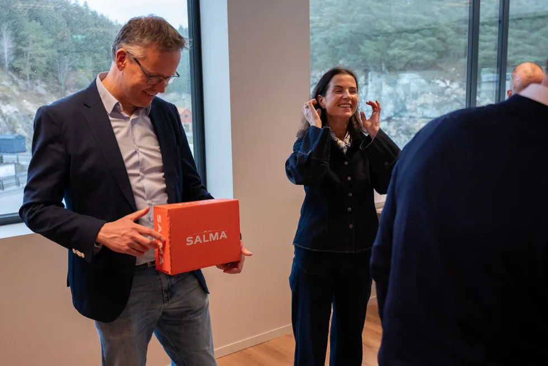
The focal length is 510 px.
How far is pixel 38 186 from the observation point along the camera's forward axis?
4.61 feet

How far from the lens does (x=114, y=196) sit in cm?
148

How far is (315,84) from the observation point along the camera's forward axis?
11.8ft

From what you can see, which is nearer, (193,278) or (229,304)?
(193,278)

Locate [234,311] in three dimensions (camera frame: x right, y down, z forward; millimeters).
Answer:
(-240, 770, 3037)

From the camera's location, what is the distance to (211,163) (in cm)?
305

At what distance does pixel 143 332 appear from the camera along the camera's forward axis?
5.08ft

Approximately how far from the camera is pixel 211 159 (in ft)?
9.99

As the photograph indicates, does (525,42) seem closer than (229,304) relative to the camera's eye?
No

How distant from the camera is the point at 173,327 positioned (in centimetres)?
164

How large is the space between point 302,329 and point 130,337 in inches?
35.3

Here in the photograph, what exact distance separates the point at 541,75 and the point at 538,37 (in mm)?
2397

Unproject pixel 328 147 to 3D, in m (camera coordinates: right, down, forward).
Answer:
(0.23, -0.15, 2.09)

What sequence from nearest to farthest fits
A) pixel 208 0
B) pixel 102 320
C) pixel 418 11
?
pixel 102 320 → pixel 208 0 → pixel 418 11

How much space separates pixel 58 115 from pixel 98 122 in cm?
11

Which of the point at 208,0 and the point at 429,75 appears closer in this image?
the point at 208,0

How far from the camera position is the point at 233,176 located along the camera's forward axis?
289 cm

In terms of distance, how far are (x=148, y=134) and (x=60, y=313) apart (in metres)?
1.29

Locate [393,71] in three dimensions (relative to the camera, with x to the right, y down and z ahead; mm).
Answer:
(985, -916, 4156)

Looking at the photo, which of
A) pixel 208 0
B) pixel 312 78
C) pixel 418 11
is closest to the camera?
pixel 208 0

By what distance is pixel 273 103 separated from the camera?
302 centimetres

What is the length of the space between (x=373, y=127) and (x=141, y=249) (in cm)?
119

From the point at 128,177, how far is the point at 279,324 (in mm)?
2049
